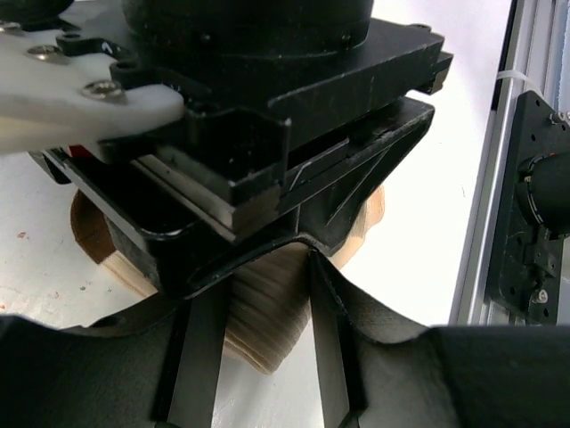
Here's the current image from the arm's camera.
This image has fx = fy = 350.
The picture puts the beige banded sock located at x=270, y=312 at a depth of 0.13 meters.
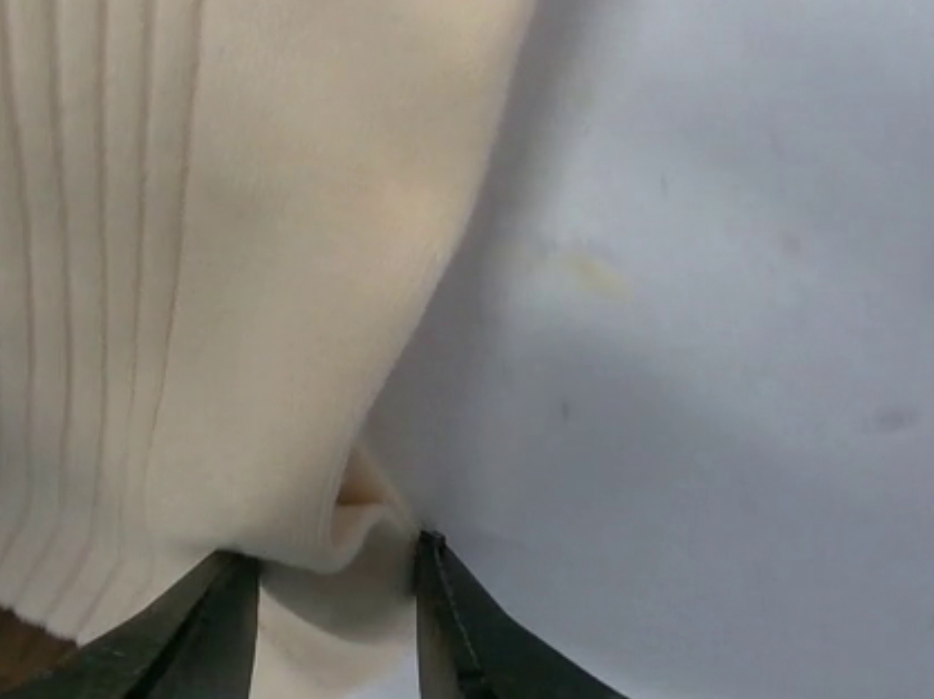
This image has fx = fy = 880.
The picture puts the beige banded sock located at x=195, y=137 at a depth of 0.12 meters.
